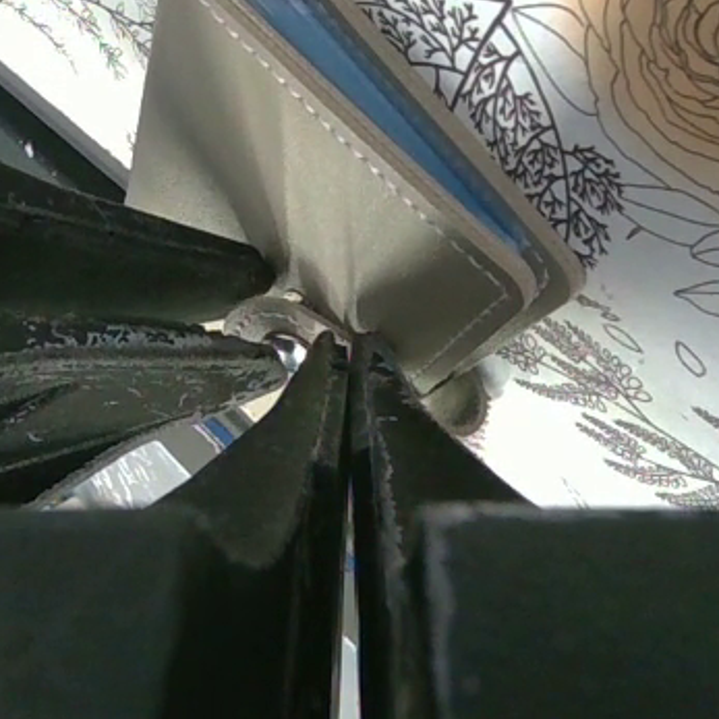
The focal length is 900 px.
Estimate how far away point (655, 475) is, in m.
0.137
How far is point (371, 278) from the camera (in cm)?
13.5
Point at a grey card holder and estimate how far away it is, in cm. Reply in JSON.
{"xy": [307, 154], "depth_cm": 13.0}
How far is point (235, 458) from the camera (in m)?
0.092
